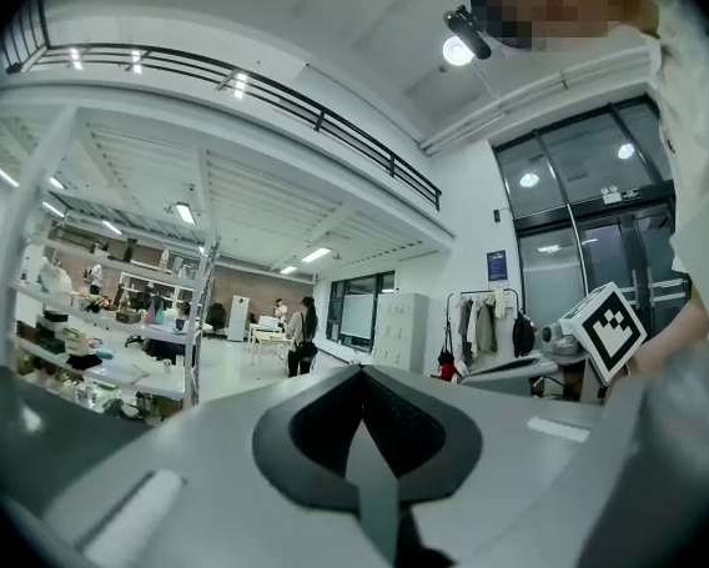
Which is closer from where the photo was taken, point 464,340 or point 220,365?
point 464,340

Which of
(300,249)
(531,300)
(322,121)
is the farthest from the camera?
(300,249)

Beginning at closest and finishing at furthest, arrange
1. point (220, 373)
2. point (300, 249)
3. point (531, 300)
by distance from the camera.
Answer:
point (531, 300), point (220, 373), point (300, 249)

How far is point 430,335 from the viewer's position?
3.290 meters

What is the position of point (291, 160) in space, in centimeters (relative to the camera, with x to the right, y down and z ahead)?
(-61.7, -118.1, 156.8)

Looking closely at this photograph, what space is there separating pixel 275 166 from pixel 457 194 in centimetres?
333.1

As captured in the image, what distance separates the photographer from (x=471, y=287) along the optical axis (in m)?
2.809

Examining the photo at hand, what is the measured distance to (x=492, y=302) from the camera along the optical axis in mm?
2203

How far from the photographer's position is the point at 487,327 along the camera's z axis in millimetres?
2126

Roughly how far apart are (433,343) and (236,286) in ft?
19.804

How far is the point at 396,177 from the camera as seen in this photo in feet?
9.322

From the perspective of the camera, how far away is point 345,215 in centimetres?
265.7

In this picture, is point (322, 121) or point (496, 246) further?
point (496, 246)

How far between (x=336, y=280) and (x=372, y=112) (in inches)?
185.15

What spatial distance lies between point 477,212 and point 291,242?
157.62 inches

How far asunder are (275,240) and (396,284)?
3.025 metres

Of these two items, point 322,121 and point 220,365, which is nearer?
point 322,121

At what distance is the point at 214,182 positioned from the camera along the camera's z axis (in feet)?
7.122

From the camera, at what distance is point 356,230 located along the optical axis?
3.462 meters

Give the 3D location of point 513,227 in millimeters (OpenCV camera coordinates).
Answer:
(2615, -908, 2452)

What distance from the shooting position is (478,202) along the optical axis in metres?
2.865

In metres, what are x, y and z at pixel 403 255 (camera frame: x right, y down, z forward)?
(1.097, -0.639, 4.080)

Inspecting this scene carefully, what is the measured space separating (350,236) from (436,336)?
8.343 feet
